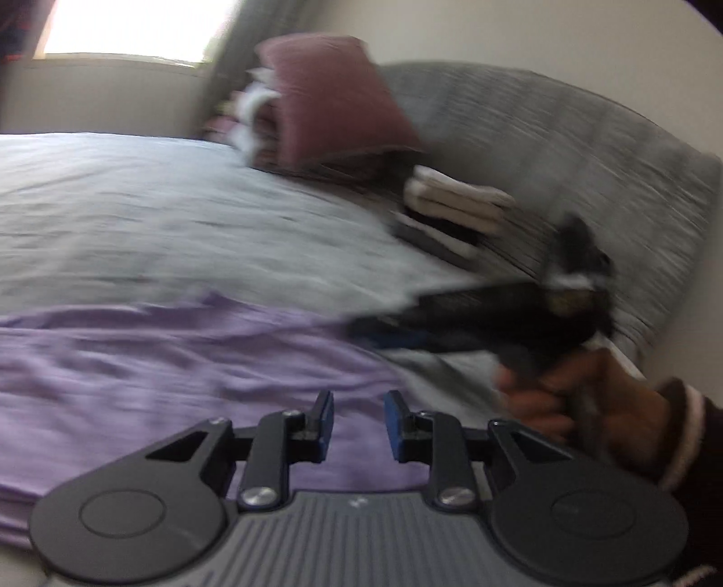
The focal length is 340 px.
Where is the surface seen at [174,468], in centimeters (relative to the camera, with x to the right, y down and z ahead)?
(-4.1, 3.4, 6.3)

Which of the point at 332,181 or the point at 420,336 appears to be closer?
the point at 420,336

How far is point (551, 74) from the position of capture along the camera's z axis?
2.628 feet

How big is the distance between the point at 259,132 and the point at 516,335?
3.500 ft

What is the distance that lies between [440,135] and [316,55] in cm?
51.3

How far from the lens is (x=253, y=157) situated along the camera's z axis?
3.197 feet

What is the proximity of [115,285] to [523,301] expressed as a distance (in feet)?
1.012

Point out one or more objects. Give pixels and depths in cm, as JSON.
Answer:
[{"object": "maroon pillow", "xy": [334, 99], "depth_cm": 83.3}, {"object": "grey headboard", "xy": [564, 149], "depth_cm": 75.6}]

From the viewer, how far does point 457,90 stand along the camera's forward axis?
40.37 inches

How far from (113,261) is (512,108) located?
3.794 feet

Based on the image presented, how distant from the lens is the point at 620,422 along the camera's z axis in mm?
185

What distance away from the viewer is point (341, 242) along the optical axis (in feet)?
1.787

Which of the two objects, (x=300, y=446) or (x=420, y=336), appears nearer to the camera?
(x=300, y=446)

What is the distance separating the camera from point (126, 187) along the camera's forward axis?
17.93 inches

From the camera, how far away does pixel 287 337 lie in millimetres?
250

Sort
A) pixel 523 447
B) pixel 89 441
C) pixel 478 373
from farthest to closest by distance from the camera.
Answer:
pixel 478 373
pixel 89 441
pixel 523 447

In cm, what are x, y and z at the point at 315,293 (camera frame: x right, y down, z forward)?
(-4.3, -2.5, 34.1)

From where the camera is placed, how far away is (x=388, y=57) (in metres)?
1.372
